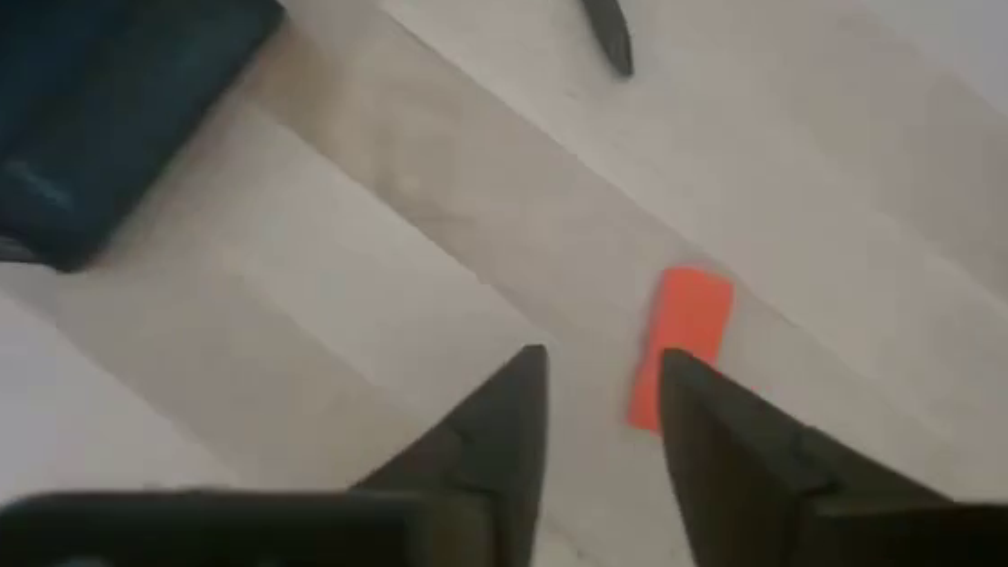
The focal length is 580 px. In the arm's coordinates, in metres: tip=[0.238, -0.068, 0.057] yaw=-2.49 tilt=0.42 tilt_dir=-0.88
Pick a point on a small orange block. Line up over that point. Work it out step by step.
Small orange block: at (695, 294)
Where the gripper would land: (586, 349)
Error right in the image ~ 0.034 m
Error up in the image ~ 0.018 m
Image right, in the arm's axes = (cos(yaw), sin(yaw)) = (cos(-2.49), sin(-2.49)) = (-0.795, -0.606)
Image up, in the arm's axes = (-sin(yaw), cos(yaw)) = (0.606, -0.795)
Move = error right * image right + error up * image up = 0.034 * (-0.795, -0.606) + 0.018 * (0.606, -0.795) = (-0.016, -0.035) m
Goal = tip + move = (0.238, -0.068) + (-0.016, -0.035) = (0.222, -0.103) m
Length of the move = sqrt((-0.016)**2 + (-0.035)**2) = 0.038 m
Already lined up (within 0.02 m)? 0.038 >= 0.02, so no
